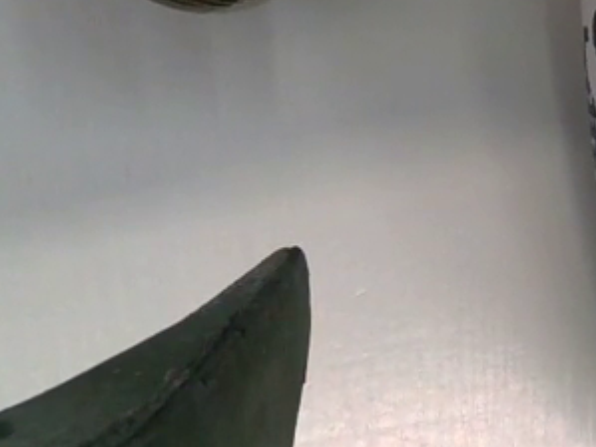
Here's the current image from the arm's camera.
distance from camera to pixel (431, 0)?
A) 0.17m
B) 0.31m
A
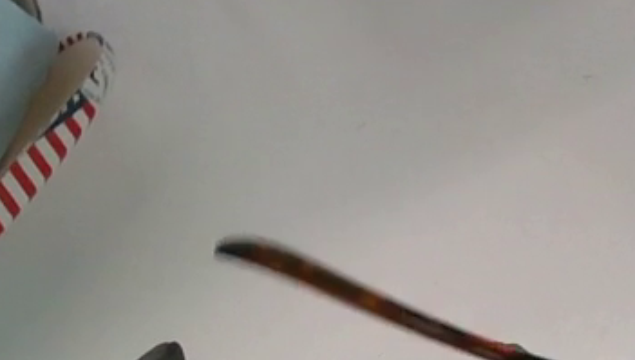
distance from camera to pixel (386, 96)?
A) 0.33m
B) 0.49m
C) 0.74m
A
